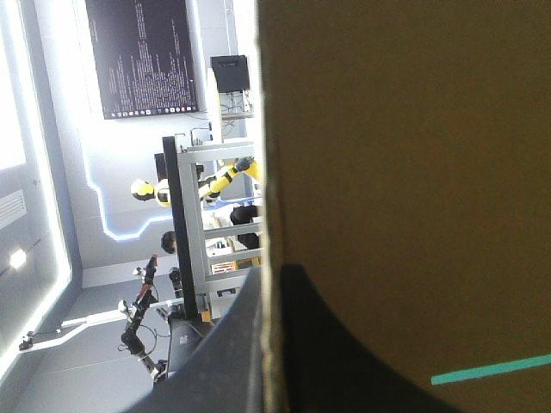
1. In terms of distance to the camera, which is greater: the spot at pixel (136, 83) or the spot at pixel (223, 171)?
It's the spot at pixel (136, 83).
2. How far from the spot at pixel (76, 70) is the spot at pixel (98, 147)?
Somewhere around 0.86 m.
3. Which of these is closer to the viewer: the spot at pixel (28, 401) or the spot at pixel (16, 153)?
Pretty sure it's the spot at pixel (28, 401).
